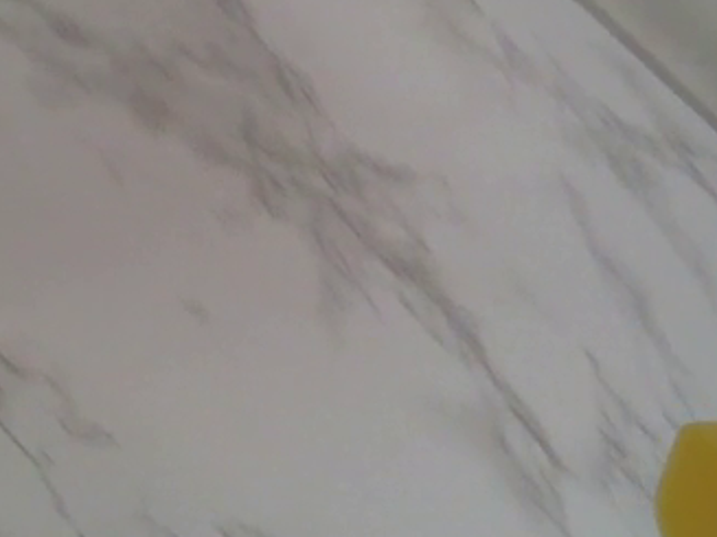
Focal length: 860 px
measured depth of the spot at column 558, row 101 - 42.5 cm
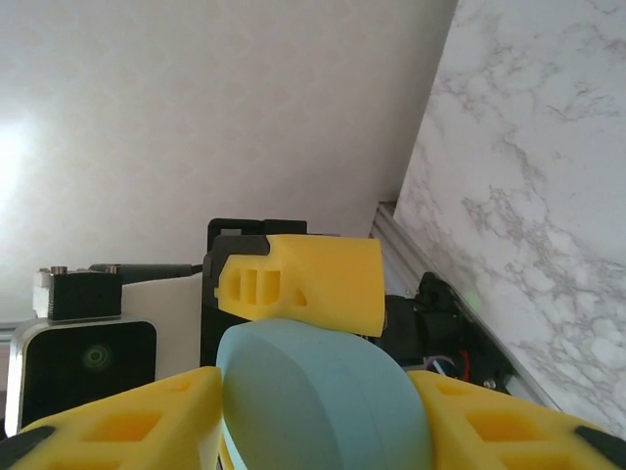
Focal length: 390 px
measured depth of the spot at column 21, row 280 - 65.8 cm
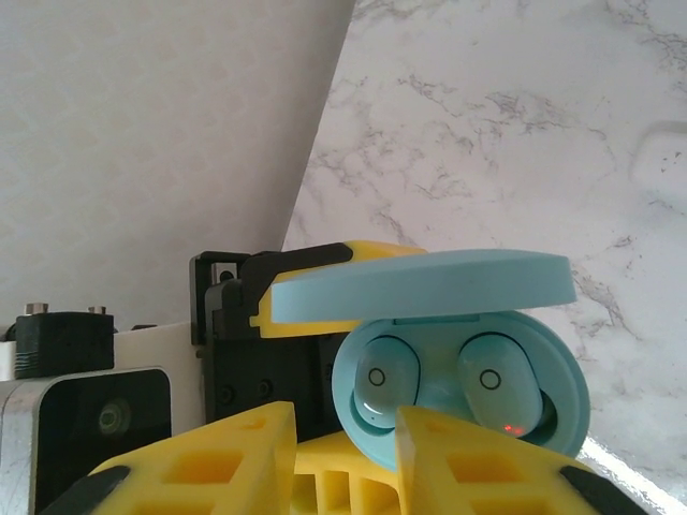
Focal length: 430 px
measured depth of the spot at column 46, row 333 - 10.3 cm
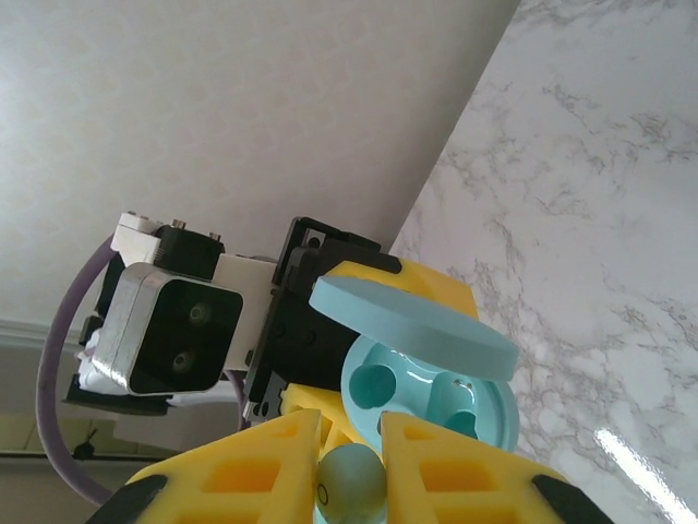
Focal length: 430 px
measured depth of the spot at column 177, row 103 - 60.1 cm
